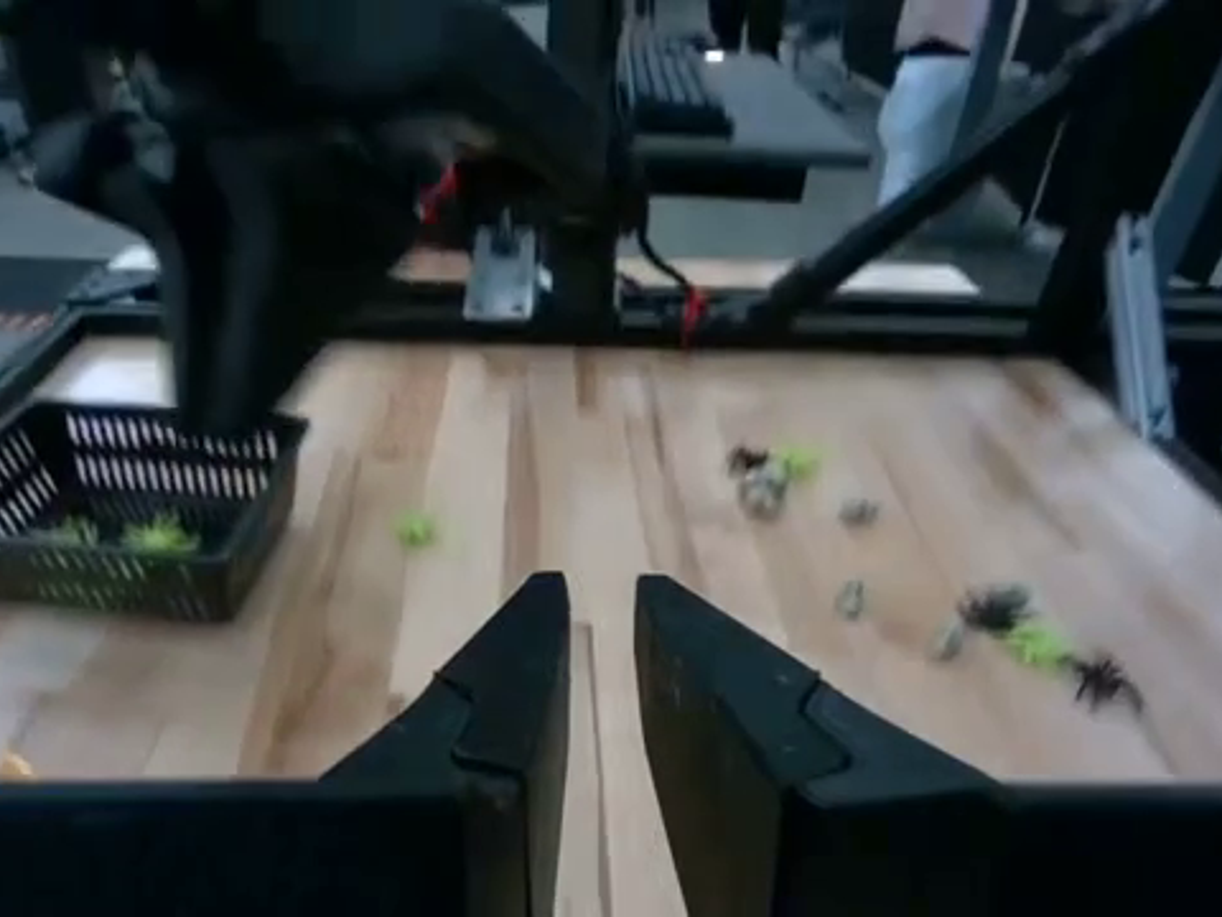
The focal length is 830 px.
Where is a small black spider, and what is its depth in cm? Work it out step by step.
Pixel: (994, 610)
Opposite edges: (958, 610), (1029, 610)
Size in the image = 1029 − 958 = 71 px
Actual size ≈ 3.5 cm
Distance from the camera = focal length × actual size / size in the image = 830 × 3.5 / 71 = 40.9 cm
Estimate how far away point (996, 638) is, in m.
0.38
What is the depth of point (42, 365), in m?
0.55
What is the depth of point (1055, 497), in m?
0.47
